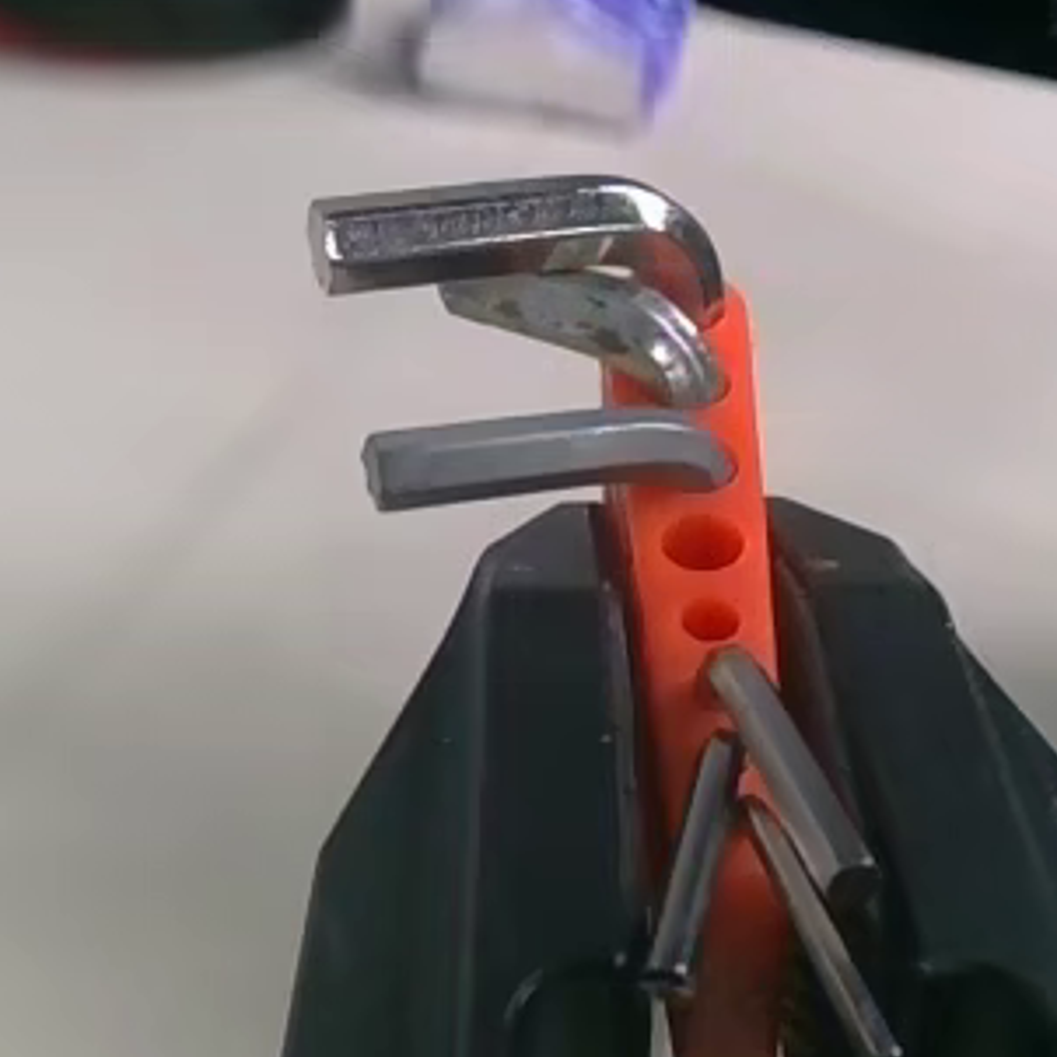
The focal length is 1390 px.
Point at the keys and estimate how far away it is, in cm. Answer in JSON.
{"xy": [505, 236], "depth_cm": 8.2}
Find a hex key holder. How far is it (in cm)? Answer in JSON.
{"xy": [691, 579], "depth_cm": 7.8}
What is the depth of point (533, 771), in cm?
6.5
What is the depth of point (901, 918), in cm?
6.0
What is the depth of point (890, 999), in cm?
6.0
